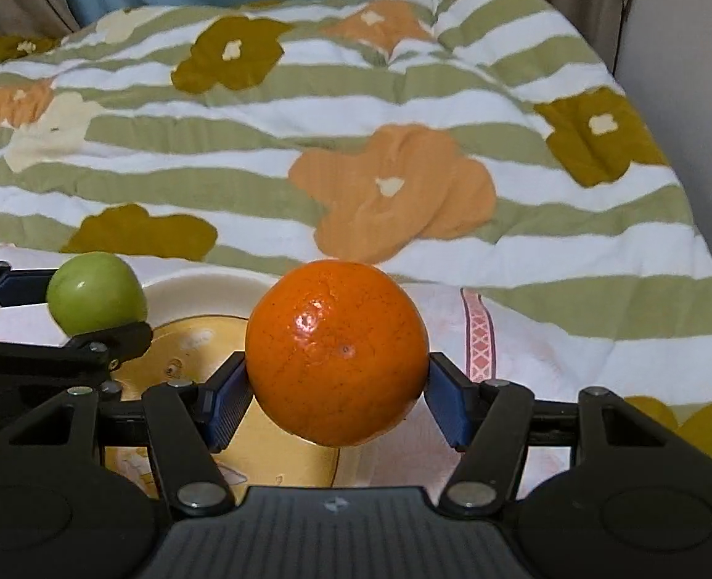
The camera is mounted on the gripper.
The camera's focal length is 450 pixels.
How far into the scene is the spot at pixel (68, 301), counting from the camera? 18.5 centimeters
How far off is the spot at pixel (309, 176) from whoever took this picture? 62.2 centimeters
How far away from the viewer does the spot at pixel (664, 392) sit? 40.3 centimeters
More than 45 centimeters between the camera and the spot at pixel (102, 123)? Yes
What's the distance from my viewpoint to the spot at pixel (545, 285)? 49.4 centimeters
